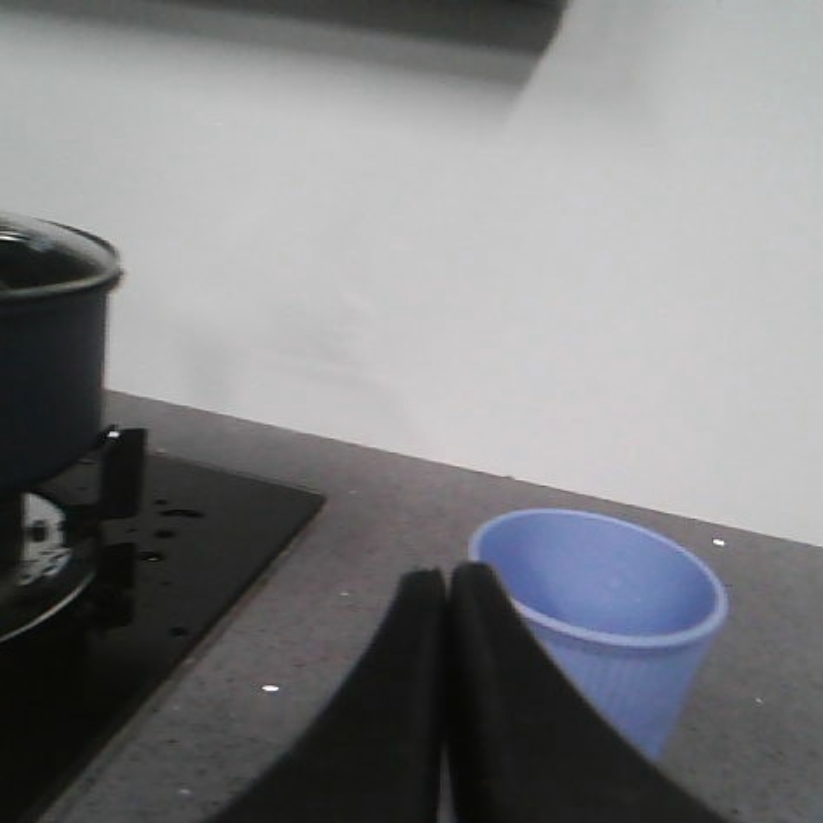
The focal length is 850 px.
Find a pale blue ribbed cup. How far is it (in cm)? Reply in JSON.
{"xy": [628, 613], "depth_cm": 31.3}
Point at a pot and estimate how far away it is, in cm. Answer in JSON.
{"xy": [25, 348], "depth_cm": 32.5}
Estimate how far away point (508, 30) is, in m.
0.53
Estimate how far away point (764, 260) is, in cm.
54.9
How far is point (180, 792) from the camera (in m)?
0.30
